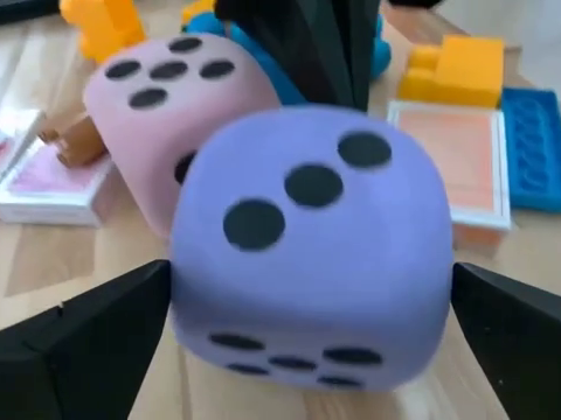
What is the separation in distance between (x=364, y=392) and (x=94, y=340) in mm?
113

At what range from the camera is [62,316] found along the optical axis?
69 millimetres

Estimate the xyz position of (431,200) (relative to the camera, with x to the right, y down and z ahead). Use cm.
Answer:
(4.1, -0.3, 10.4)

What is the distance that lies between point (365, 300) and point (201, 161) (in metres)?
0.063

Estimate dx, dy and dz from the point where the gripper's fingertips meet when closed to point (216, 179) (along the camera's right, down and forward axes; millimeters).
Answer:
(-28, -28, 1)

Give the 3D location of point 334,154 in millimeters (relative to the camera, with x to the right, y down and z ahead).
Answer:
(15, -16, 109)

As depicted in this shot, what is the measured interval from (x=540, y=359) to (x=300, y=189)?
65 millimetres

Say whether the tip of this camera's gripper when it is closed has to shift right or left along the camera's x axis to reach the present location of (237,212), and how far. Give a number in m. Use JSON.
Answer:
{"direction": "left", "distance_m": 0.021}

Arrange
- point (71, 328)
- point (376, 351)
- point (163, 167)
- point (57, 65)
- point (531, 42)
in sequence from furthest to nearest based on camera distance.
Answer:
1. point (57, 65)
2. point (531, 42)
3. point (163, 167)
4. point (376, 351)
5. point (71, 328)

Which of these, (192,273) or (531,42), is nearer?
(192,273)

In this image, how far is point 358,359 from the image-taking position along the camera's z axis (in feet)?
0.340

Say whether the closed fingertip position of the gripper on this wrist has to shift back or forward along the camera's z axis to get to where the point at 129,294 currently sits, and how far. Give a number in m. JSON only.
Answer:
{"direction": "back", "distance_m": 0.027}

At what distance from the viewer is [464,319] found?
3.98 inches

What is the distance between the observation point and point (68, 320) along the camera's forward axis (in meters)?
0.068

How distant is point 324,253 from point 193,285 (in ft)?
0.117

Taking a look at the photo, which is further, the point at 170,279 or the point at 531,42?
the point at 531,42

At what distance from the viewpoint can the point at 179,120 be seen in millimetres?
153

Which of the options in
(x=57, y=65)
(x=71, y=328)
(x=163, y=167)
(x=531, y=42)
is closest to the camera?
(x=71, y=328)

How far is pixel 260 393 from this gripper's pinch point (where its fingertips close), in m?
0.071

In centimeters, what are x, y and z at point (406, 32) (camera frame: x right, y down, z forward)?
(11.1, -15.8, 33.7)

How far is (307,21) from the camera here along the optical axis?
0.131m

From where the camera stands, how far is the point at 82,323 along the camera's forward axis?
0.067 meters

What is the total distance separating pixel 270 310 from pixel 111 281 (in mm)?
38

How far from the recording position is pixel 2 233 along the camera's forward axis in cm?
22.4

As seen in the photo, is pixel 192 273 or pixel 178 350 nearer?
pixel 192 273

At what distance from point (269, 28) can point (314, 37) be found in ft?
0.085

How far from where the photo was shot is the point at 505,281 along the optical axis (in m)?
0.091
